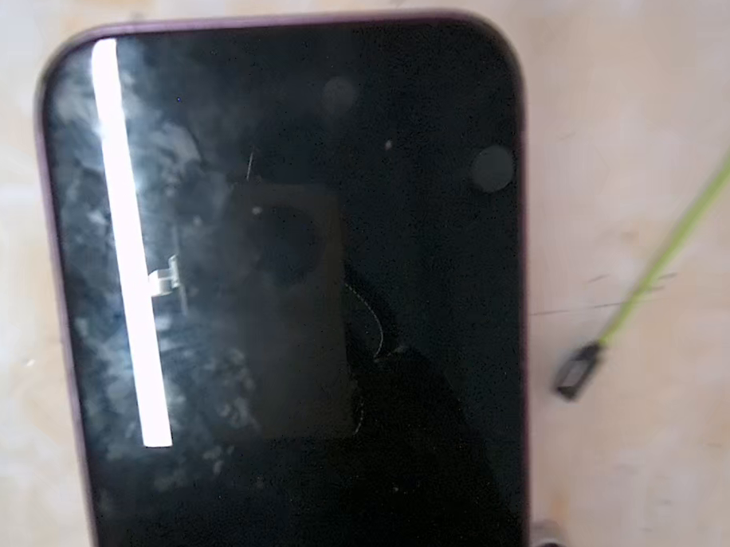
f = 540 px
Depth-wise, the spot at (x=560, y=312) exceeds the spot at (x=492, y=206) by 9 cm.
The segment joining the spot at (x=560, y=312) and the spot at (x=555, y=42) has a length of 7 cm.
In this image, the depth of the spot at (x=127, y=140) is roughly 8 cm.
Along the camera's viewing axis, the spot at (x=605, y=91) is 17 cm out.
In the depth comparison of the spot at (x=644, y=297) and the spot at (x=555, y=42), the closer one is the spot at (x=555, y=42).
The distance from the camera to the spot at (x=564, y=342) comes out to 18 cm.
